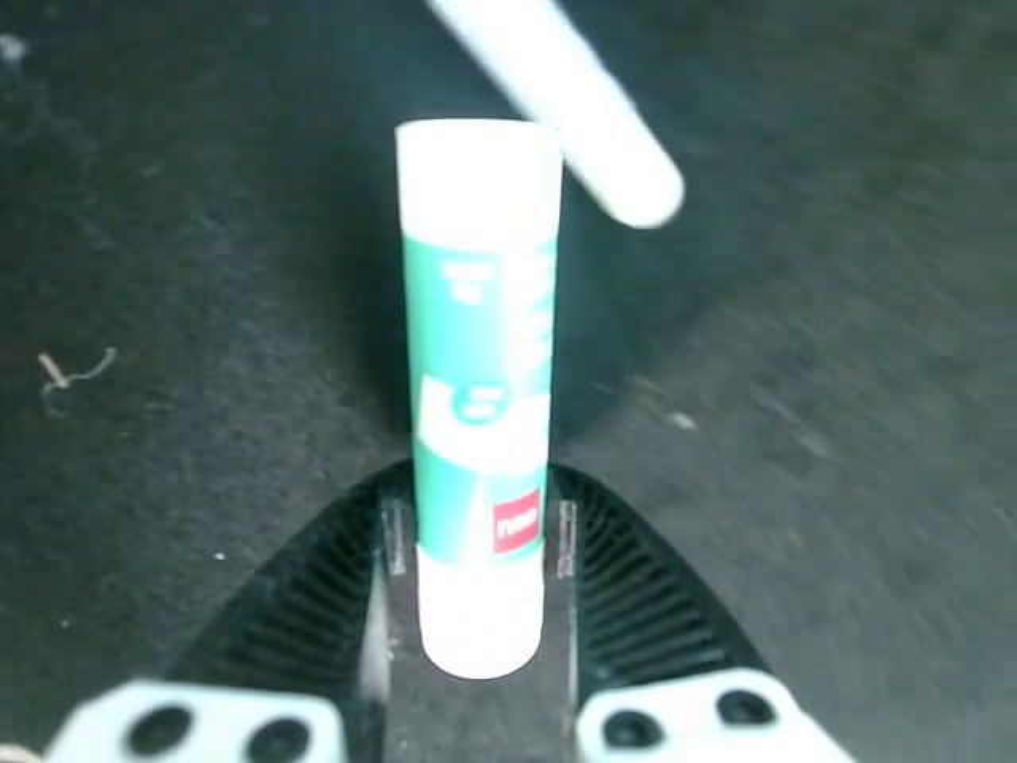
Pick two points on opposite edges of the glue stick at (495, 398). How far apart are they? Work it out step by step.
Actual size ≈ 2.2 cm
Edge pixels: (412, 398), (550, 398)
Apparent size = 550 - 412 = 138 px
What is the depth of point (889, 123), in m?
0.121
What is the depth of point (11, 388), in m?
0.128
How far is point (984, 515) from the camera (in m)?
0.155
